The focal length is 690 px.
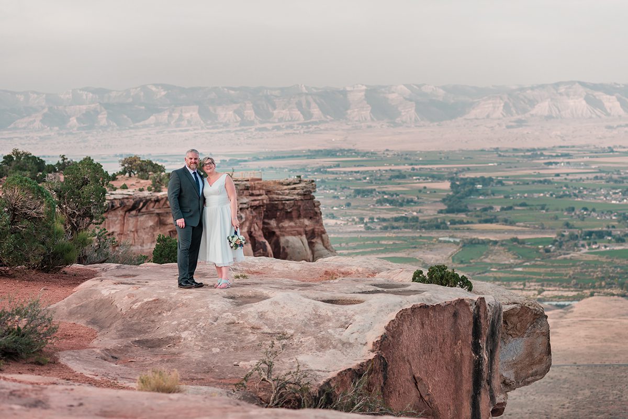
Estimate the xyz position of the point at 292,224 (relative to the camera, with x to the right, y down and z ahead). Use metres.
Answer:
(-1.73, 1.16, 55.03)

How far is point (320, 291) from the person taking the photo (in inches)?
543

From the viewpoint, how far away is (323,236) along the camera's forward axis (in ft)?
187

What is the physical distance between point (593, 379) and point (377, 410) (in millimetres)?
44981

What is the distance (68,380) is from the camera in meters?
8.31

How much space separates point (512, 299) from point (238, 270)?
9.73m

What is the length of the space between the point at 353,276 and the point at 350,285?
4.58 meters

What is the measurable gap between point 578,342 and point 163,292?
54.9 m

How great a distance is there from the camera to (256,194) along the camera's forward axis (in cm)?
5175

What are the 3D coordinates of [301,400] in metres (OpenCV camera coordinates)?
(-0.17, 2.62, 9.47)

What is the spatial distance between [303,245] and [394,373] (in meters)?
43.1

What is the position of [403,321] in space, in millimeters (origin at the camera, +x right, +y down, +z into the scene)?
(1568, 1957, 12094)

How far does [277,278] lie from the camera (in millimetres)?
16812

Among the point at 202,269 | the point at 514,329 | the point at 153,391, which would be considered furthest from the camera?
the point at 514,329

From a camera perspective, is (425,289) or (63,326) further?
(425,289)

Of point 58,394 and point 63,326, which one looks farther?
point 63,326

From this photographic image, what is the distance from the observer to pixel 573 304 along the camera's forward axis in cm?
7956

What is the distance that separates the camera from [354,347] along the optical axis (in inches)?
436

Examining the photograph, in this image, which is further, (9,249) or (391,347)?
(9,249)

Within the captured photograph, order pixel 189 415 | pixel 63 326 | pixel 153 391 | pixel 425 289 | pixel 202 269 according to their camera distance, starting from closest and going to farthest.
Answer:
1. pixel 189 415
2. pixel 153 391
3. pixel 63 326
4. pixel 425 289
5. pixel 202 269

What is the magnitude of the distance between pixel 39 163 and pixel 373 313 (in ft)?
167

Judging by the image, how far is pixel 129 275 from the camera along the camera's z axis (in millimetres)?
16359

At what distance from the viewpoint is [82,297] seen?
13422 mm
